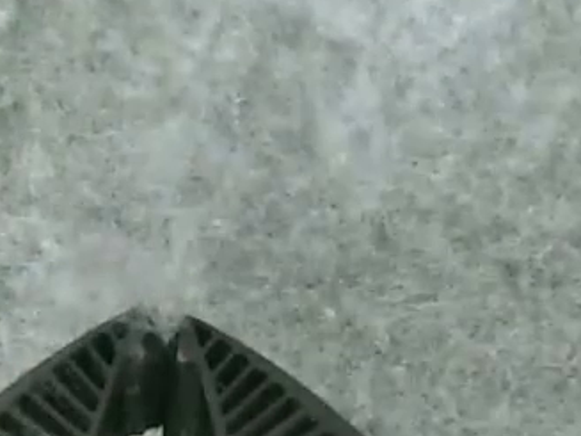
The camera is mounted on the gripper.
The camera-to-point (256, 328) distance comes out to 13 centimeters.
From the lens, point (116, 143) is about 13 centimeters away.
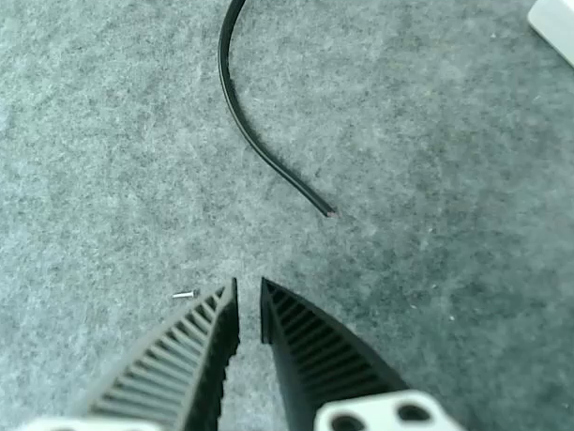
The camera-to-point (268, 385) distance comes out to 14 centimeters.
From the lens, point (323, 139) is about 16 centimeters away.
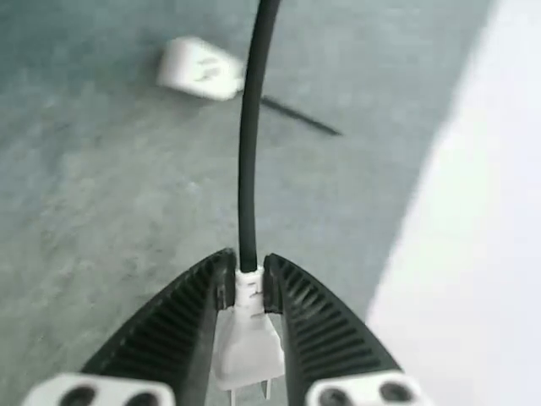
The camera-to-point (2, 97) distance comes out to 21 centimeters.
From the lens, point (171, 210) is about 29 centimeters away.
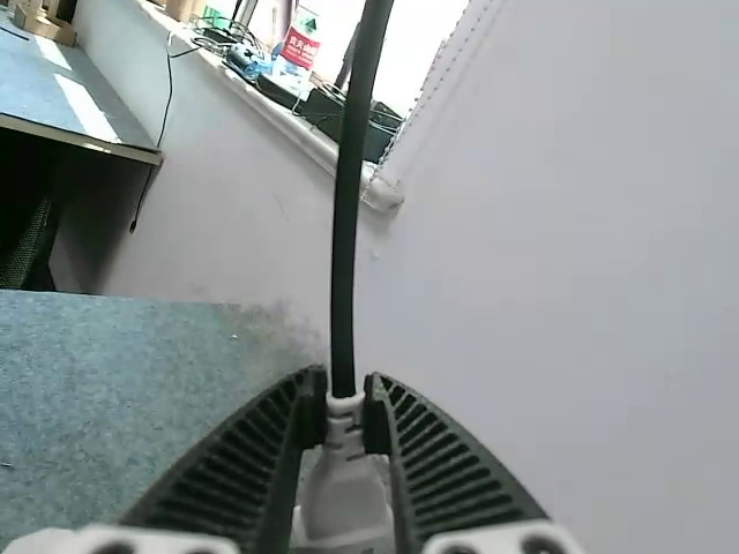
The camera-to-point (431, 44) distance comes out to 82 centimeters.
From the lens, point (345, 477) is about 12 centimeters away.
